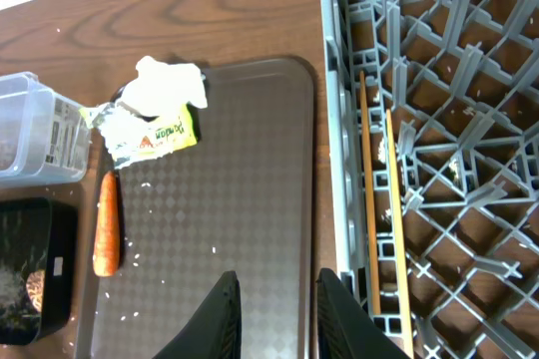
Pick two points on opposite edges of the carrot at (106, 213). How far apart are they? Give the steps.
True size ≈ 13.3 cm
Edges: (106, 174), (106, 276)
Size in pixels = 276 − 174 = 102 px
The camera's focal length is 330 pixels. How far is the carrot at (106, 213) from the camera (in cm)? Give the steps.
Depth = focal length × true size / size in pixels = 330 × 13.3 / 102 = 43.0 cm
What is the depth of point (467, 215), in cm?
29.9
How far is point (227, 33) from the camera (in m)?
0.431
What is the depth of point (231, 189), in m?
0.383
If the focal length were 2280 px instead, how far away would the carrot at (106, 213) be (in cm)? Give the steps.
Depth = focal length × true size / size in pixels = 2280 × 13.3 / 102 = 297.3 cm
